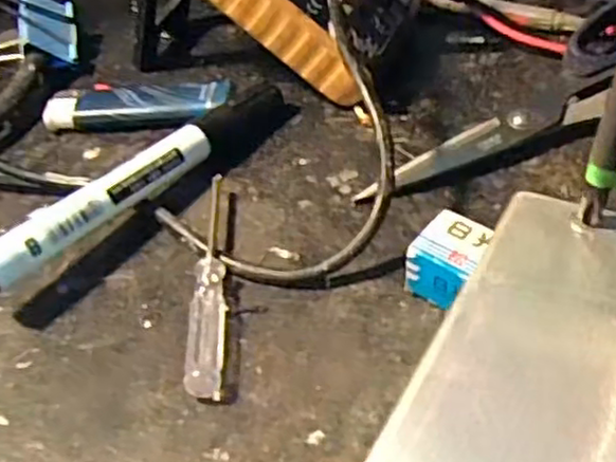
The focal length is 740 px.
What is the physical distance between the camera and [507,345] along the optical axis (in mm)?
127

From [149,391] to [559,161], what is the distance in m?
0.168

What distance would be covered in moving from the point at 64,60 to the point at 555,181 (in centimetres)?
23.1

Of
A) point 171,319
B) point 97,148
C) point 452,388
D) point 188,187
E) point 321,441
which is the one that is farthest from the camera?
point 97,148

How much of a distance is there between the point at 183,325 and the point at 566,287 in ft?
0.435

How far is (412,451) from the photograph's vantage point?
0.116 m

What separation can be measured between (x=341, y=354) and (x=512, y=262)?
90 millimetres

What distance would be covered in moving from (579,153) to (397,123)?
0.237 ft

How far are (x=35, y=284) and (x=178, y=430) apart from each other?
0.085 m

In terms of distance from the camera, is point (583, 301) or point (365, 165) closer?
point (583, 301)

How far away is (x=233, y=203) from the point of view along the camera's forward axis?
0.904 feet

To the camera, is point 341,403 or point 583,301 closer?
point 583,301

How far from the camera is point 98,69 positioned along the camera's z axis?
363 millimetres

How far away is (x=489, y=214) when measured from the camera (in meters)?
0.261

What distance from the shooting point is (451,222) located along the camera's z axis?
0.227 m

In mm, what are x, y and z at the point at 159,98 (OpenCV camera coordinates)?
(-64, -57, 316)

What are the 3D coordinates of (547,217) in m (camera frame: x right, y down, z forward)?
(0.049, -0.003, 0.150)

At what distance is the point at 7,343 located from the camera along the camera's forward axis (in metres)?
0.235

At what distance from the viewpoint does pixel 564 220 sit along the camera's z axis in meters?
0.149

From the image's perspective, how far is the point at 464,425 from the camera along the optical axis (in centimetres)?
11.7

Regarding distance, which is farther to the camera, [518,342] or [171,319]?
[171,319]

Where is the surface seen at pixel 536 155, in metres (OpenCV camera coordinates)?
(0.086, -0.028, 0.278)

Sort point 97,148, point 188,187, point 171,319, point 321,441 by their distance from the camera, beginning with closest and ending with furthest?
1. point 321,441
2. point 171,319
3. point 188,187
4. point 97,148
